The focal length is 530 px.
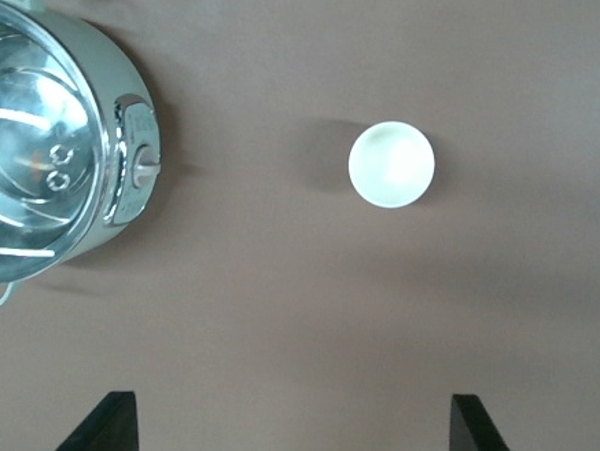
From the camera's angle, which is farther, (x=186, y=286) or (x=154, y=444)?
(x=154, y=444)

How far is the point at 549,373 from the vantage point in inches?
23.42

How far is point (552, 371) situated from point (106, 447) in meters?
0.581

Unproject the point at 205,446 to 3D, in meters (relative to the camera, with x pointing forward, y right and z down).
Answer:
(0.655, -0.115, 0.269)

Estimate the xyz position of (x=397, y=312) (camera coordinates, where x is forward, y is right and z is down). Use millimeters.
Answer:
(595, 110, 98)

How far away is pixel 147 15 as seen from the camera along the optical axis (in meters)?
0.547

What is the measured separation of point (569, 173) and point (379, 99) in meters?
0.214

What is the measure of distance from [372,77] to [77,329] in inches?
17.37

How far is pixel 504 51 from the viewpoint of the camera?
1.717 feet

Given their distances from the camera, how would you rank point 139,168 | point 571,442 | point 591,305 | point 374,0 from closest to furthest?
point 139,168, point 374,0, point 591,305, point 571,442

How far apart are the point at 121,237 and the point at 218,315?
14.0 centimetres

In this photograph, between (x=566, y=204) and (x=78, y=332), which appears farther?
(x=78, y=332)

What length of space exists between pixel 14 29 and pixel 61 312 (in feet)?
1.053

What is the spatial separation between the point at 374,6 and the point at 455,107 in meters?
0.131

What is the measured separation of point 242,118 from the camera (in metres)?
0.562

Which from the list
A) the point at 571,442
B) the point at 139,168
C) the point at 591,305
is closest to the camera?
the point at 139,168

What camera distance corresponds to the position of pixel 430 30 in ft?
1.724

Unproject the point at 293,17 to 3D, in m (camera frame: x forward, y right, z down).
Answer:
(0.534, -0.007, -0.210)

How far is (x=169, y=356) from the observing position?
24.87 inches

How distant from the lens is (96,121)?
440 mm

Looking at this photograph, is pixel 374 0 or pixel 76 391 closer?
pixel 374 0

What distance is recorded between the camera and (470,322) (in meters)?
0.590

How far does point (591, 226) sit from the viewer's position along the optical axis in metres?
0.554
